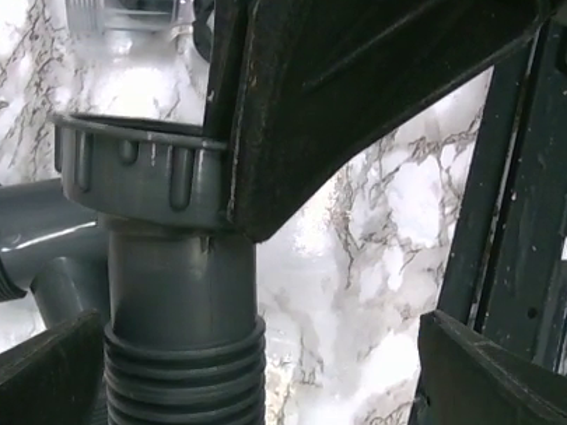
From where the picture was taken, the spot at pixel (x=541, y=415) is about 78 mm away.
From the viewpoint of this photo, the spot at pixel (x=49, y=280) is 244 mm away.
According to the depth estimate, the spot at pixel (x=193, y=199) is 120 mm from the camera.
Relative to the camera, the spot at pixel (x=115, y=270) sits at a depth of 137 mm.
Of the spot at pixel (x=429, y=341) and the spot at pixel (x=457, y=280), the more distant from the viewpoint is the spot at pixel (x=457, y=280).
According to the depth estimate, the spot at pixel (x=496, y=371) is 98 mm from the camera.
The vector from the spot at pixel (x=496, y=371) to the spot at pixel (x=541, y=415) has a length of 20 mm.
